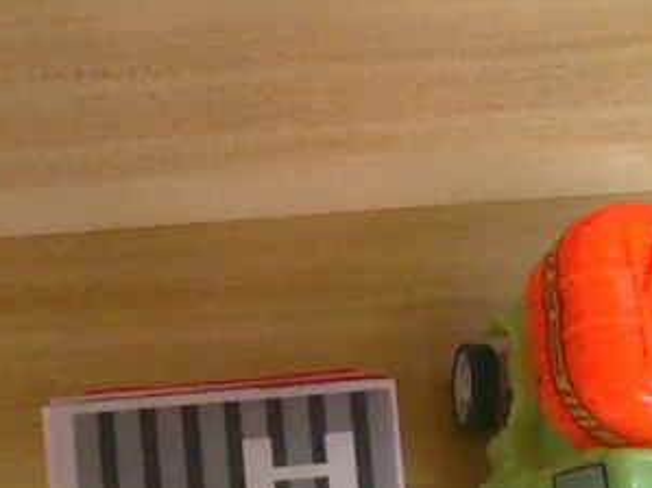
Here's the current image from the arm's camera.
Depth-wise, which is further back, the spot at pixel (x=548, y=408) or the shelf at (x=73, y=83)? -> the shelf at (x=73, y=83)
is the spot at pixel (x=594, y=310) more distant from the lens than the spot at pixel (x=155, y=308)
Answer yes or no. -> no
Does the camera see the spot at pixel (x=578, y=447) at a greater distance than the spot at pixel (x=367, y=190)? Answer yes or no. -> no
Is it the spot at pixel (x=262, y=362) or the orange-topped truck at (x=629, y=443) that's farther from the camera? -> the spot at pixel (x=262, y=362)
